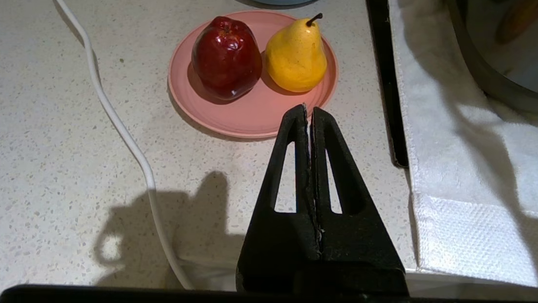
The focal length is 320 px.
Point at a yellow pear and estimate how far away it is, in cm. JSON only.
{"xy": [297, 55], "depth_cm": 31.6}
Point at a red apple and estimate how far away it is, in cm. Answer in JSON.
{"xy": [226, 56], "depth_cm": 28.9}
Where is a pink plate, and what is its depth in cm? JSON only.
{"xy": [253, 113], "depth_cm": 33.8}
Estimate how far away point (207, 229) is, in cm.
27.5
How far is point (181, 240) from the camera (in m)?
0.270
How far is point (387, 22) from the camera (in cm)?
42.2
